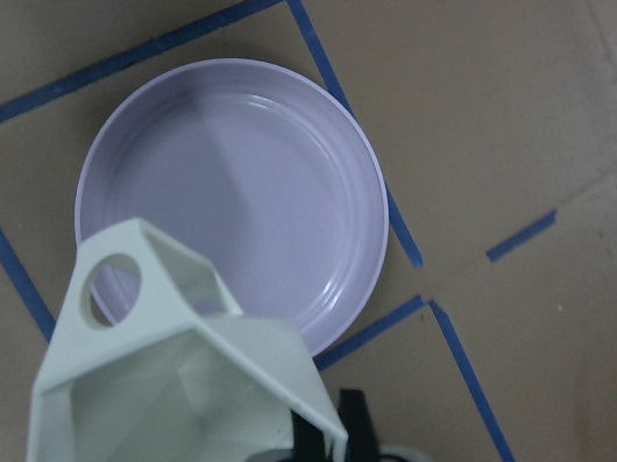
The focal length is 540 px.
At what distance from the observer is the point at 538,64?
1.409 feet

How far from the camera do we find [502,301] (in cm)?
42.8

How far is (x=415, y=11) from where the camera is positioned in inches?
15.49

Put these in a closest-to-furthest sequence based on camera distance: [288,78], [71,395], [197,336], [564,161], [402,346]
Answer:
1. [71,395]
2. [197,336]
3. [288,78]
4. [402,346]
5. [564,161]

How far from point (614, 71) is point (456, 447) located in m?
0.333

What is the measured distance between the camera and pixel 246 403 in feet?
0.681

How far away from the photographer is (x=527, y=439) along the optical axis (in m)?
0.441

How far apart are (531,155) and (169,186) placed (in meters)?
0.282

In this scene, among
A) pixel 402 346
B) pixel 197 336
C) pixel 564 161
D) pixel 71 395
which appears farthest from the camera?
pixel 564 161

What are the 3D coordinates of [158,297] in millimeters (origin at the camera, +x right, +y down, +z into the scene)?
(-45, 20, 163)

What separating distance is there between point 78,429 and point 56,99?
0.784 ft

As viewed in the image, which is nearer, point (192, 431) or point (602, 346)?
point (192, 431)

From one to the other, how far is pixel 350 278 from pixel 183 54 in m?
0.186

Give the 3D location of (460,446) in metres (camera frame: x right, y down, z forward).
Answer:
(0.117, 0.166, 0.422)

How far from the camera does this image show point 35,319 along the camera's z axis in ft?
1.060

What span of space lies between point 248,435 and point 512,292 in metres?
0.292

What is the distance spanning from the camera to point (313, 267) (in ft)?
1.220

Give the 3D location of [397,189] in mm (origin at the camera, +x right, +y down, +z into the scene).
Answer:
(65, -31, 396)

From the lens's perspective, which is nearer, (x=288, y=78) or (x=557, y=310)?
(x=288, y=78)

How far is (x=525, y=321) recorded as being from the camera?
43.6 cm

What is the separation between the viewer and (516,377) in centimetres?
43.5

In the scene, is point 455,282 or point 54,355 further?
point 455,282

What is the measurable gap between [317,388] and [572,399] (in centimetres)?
37.6
